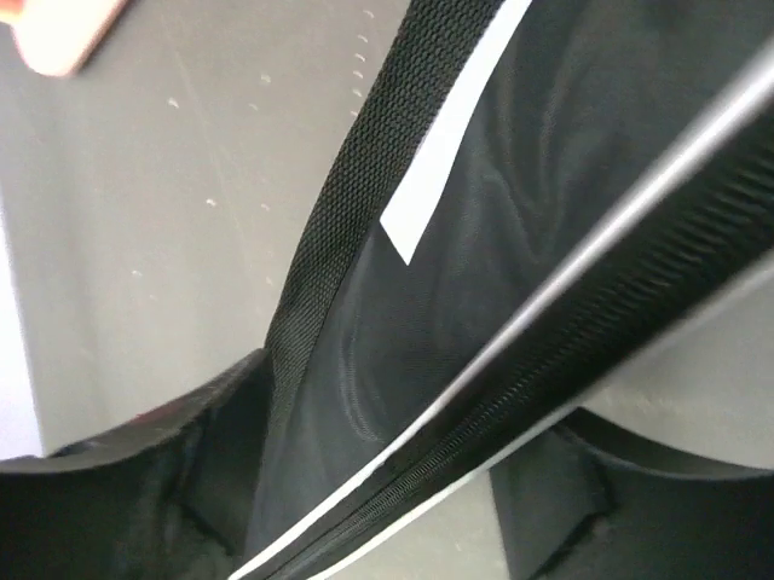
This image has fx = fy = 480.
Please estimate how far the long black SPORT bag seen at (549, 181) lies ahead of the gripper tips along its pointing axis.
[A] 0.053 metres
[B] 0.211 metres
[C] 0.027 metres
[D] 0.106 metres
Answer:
A
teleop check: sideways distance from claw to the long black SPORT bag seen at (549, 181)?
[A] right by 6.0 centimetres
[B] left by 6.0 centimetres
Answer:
A
